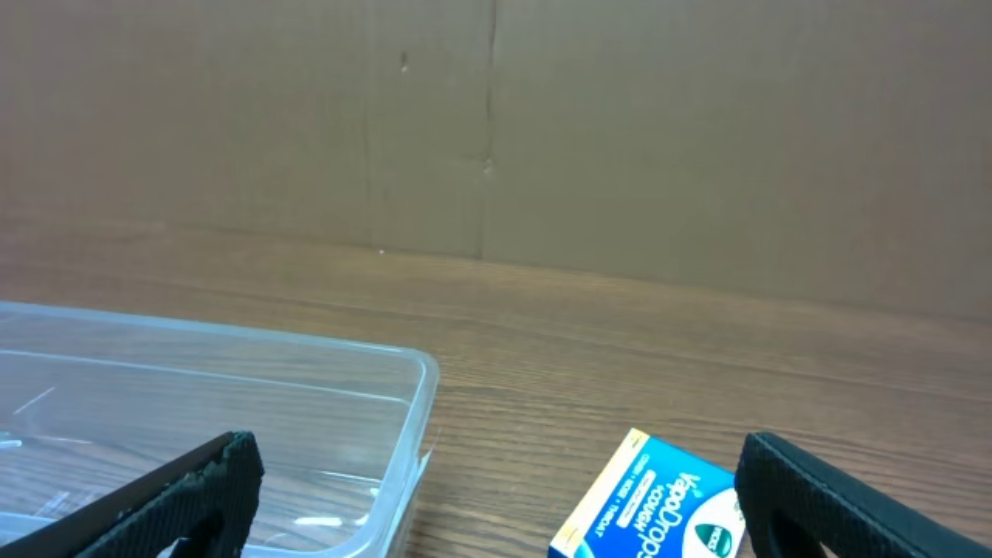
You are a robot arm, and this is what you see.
(1) How far is the blue lozenge box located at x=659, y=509 in front of your fingers, counting only the direction they point? [centimeters]
Solution: Approx. 12.8 cm
(2) Does the container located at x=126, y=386 lie closer than 14 cm to the tips of the claw?
Solution: No
(3) Looking down from my wrist, is the blue lozenge box off to my left?
Solution: No
(4) Am I supposed to move up or down in my camera frame to point at the blue lozenge box?
Solution: Down
